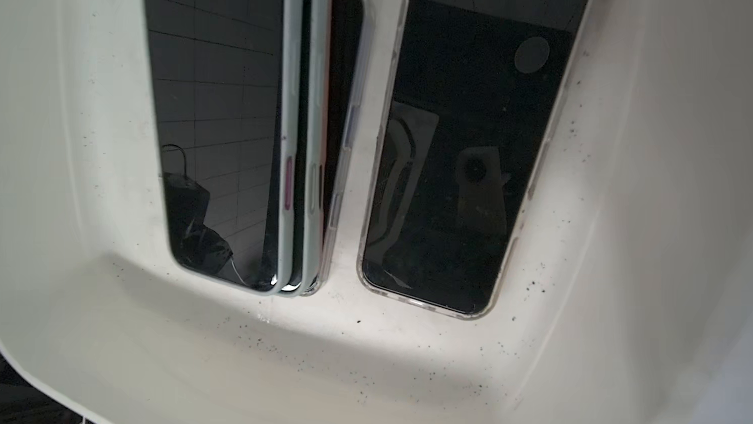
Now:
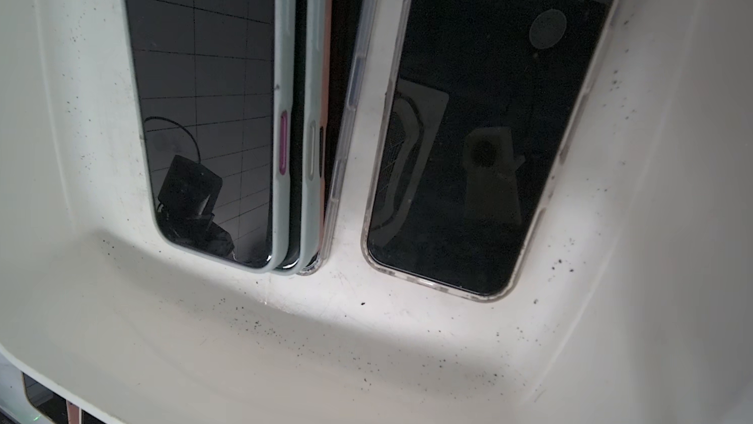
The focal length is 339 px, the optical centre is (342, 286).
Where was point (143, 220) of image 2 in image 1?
[153, 244]
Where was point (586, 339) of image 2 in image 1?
[559, 352]
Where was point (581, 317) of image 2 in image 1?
[553, 333]
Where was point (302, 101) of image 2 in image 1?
[305, 147]
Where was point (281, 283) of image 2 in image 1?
[283, 303]
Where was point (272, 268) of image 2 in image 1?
[277, 291]
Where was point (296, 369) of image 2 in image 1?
[297, 384]
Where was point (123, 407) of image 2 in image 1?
[135, 420]
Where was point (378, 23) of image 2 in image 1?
[370, 77]
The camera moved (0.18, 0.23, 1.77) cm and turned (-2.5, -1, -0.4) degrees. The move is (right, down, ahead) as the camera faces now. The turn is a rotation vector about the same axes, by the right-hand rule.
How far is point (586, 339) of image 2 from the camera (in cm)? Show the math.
Same point in image 1: (559, 352)
Lens distortion: small
With the camera's turn undone = (559, 352) rotated by (2.5, 1, 0.4) degrees = (565, 339)
Shift in x = 565 − 586 = -21 px
Pixels from centre = 565 − 342 = 223 px
Depth = (focal length × move right − pixels from centre × move ahead) ÷ shift = (339 × 0.18 − 223 × 1.77) ÷ (-21) = (61.02 − 394.71) ÷ (-21) = -333.69 ÷ (-21) = 15.9 cm
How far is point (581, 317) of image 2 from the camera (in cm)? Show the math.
Same point in image 1: (553, 333)
Lens distortion: small
With the camera's turn undone = (553, 333) rotated by (2.5, 1, 0.4) degrees = (560, 320)
Shift in x = 560 − 581 = -21 px
Pixels from centre = 560 − 342 = 218 px
Depth = (focal length × move right − pixels from centre × move ahead) ÷ shift = (339 × 0.18 − 218 × 1.77) ÷ (-21) = (61.02 − 385.86) ÷ (-21) = -324.84 ÷ (-21) = 15.5 cm
